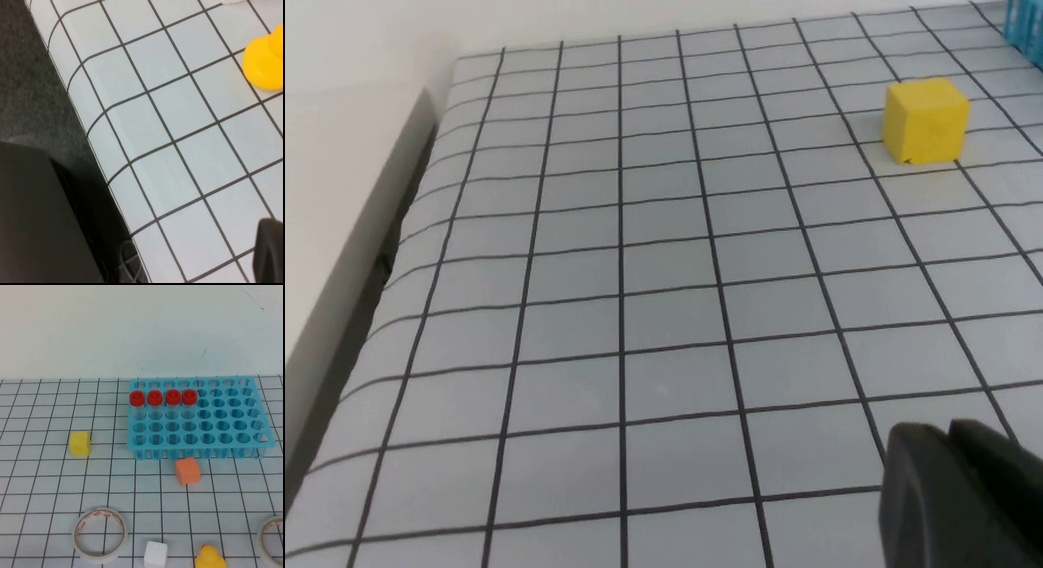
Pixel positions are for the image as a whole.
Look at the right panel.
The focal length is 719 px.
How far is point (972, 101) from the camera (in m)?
0.486
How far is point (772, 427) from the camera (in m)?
0.285
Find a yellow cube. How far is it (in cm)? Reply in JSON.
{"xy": [924, 117], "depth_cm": 40.7}
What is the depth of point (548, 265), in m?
0.380
